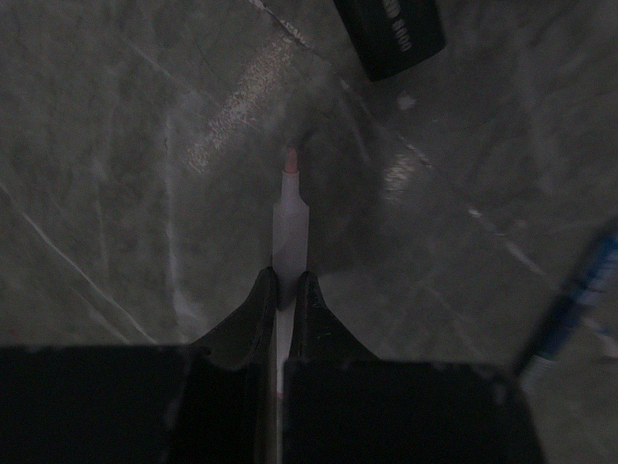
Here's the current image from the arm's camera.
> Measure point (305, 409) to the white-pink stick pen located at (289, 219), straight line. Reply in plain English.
Straight-line distance, point (305, 409) to the white-pink stick pen located at (289, 219): 10.2 cm.
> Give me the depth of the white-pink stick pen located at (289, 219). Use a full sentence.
The distance between the lens and the white-pink stick pen located at (289, 219) is 13.1 cm.
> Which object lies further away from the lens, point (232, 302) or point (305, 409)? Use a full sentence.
Measured from the camera, the farther of point (232, 302) and point (305, 409) is point (232, 302).
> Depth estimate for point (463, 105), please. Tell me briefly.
Point (463, 105) lies at roughly 12.3 cm from the camera.
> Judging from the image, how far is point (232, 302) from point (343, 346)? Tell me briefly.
Point (232, 302) and point (343, 346) sit about 9.5 cm from each other.
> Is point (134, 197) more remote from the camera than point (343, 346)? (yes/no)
Yes
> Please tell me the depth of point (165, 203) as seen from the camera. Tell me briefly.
Looking through the camera, point (165, 203) is about 14.7 cm away.
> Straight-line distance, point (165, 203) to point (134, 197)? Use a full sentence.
Measured in 3D, the distance from point (165, 203) to point (134, 197) is 1.2 cm.
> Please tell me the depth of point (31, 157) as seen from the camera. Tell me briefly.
By my estimate, point (31, 157) is 14.3 cm from the camera.
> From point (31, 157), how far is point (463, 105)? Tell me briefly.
The 3D distance between point (31, 157) and point (463, 105) comes to 15.4 cm.
